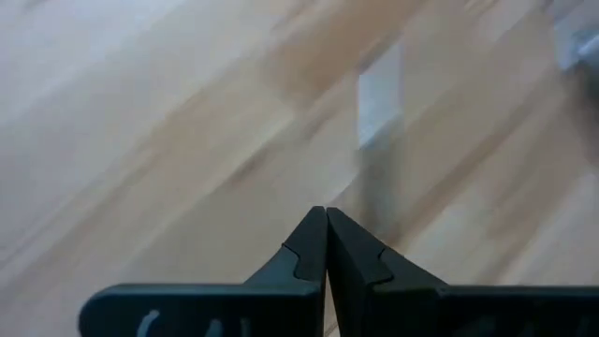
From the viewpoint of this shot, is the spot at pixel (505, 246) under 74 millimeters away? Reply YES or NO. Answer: NO.
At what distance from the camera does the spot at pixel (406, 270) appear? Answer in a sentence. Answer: In camera coordinates, the spot at pixel (406, 270) has a depth of 64 millimeters.
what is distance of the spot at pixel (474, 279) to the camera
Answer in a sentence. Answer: The camera depth at the spot at pixel (474, 279) is 149 millimeters.
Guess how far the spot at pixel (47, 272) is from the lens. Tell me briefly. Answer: The depth of the spot at pixel (47, 272) is 132 millimeters.
